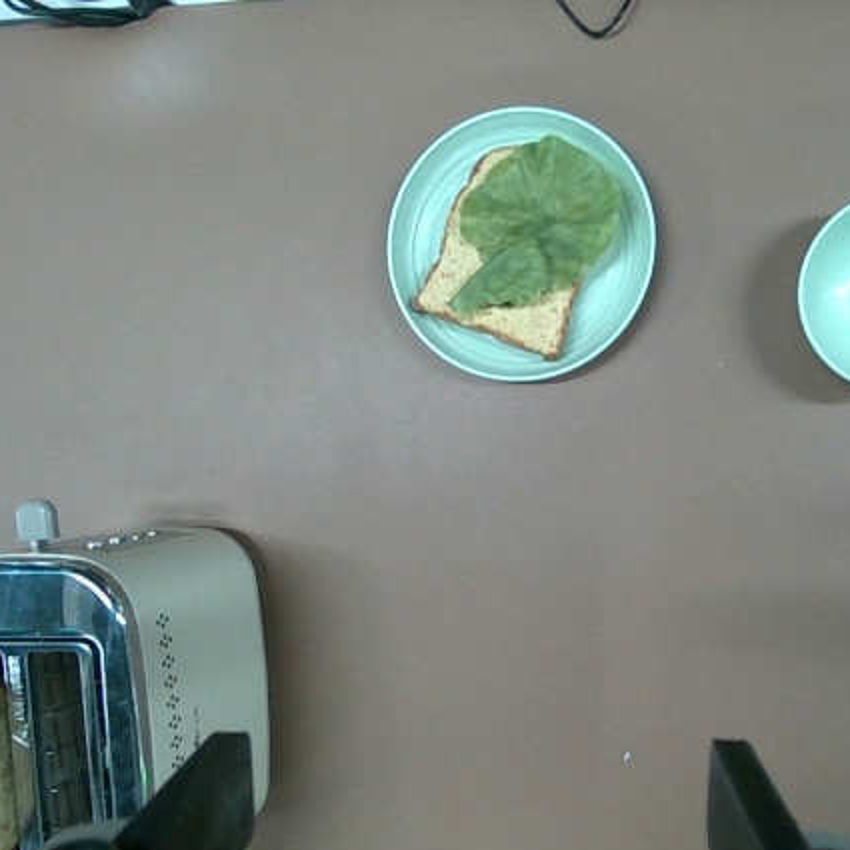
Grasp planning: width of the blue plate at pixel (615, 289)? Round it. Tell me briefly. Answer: Approximately 20 cm.
